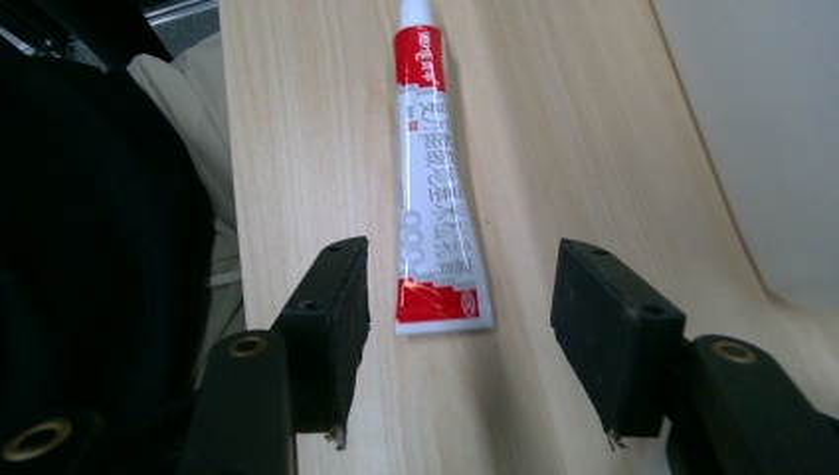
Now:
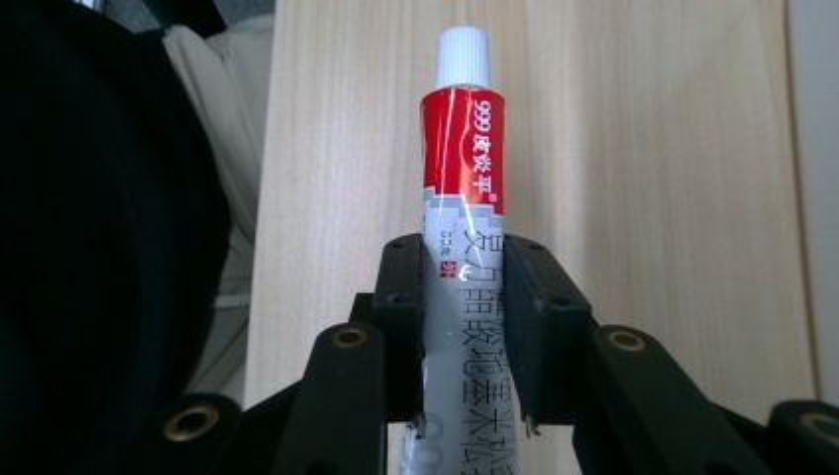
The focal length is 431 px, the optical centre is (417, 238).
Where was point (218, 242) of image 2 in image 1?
[204, 225]
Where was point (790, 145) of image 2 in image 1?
out of view
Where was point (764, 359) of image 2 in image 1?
[667, 142]
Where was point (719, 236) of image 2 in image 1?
[608, 62]
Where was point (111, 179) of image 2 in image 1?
[98, 172]
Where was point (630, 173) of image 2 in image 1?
[527, 35]
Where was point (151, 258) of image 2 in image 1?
[144, 236]
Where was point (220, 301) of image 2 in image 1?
[215, 280]
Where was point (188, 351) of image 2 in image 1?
[192, 322]
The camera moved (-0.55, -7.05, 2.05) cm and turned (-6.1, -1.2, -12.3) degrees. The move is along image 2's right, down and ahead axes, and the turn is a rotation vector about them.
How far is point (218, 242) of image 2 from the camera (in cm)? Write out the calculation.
Match in image 1: (204, 225)
Lens distortion: small
Without the rotation = (204, 225) rotated by (6.1, 1.2, 12.3) degrees = (225, 135)
Parallax in y = 135 − 242 = -107 px
Pixels from centre = 135 − 238 = -103 px
Depth = (focal length × move down − pixels from centre × move ahead) / parallax = (431 × (-7.05) − (-103) × 2.05) / (-107) = (-3038.55 − (-211.15)) / (-107) = -2827.4 / (-107) = 26.4 cm
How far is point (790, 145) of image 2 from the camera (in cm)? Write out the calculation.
Match in image 1: out of view, so can't triangulate
Depth by eye ≈ 14.6 cm
